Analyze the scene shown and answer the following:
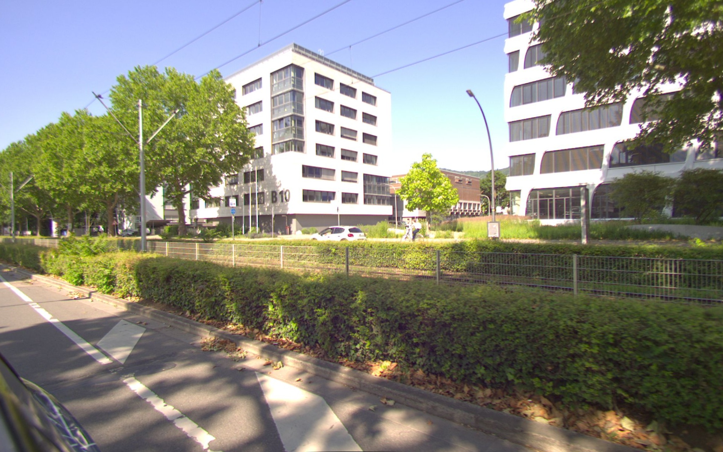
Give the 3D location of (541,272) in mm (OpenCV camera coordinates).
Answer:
(4707, 1187, 9514)

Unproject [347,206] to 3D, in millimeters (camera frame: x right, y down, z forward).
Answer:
(-1335, -2764, 58191)

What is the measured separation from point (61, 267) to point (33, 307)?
17.4 feet

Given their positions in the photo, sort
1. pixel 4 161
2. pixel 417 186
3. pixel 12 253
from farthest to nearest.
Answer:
pixel 4 161, pixel 417 186, pixel 12 253

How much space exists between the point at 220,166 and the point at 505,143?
31.9m

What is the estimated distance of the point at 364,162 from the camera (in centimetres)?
6588

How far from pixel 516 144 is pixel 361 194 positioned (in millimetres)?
27289

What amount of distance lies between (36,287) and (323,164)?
45.2 metres

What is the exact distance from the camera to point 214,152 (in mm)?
50620

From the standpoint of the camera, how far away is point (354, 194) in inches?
2410

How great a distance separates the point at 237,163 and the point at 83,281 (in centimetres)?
3647

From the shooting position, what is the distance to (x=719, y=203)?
2002 cm

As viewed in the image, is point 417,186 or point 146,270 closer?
point 146,270

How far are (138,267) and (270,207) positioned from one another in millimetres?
46582

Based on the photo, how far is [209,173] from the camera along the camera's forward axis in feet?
137

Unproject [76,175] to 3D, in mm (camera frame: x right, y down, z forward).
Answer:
(-40385, -6949, 54313)

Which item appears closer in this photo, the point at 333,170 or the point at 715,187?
the point at 715,187

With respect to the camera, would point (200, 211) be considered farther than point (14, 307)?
Yes

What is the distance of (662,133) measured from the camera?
18268 mm

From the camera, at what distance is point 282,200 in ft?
169

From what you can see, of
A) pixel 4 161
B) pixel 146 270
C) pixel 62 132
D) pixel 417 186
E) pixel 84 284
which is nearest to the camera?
pixel 146 270

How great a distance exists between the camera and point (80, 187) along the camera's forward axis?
185ft

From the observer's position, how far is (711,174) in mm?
20143
